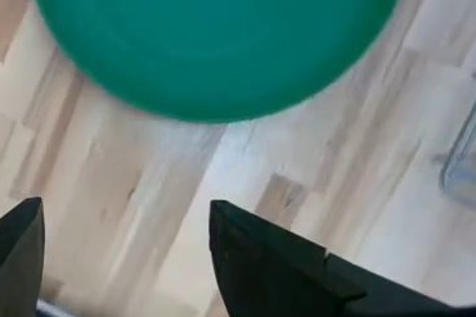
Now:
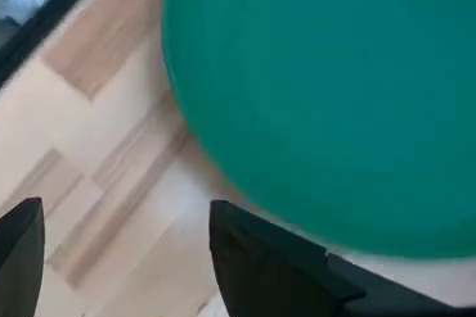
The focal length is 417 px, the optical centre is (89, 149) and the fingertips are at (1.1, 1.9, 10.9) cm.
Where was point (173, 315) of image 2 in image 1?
[112, 205]
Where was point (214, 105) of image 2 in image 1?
[96, 43]
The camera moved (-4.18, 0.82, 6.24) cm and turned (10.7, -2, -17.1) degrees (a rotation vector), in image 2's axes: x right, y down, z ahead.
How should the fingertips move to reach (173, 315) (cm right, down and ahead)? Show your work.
Same point in image 1: (112, 205)
Lens distortion: small
With the camera's turn undone = (112, 205) rotated by (-10.7, 2, 17.1) degrees = (98, 293)
Disparity in x = 98 - 173 = -75 px
Pixels from centre = 98 - 89 = 9 px
Depth = (focal length * move right - pixels from centre * move ahead) / disparity = (417 * (-4.18) - 9 * 6.24) / (-75) = (-1743.06 - 56.16) / (-75) = -1799.22 / (-75) = 24.0 cm
Right of the camera = (x - centre x) * depth / focal length = (173 - 89) * 24.0 / 417 = 4.8 cm
Down from the camera = (y - centre y) * depth / focal length = (315 - 149) * 24.0 / 417 = 9.6 cm
Offset = (right, down, depth) - fingertips = (4.8, 9.6, 24.0) - (1.1, 1.9, 10.9) = (3.7, 7.7, 13.1) cm
If I closed now, would that point be between the fingertips? no
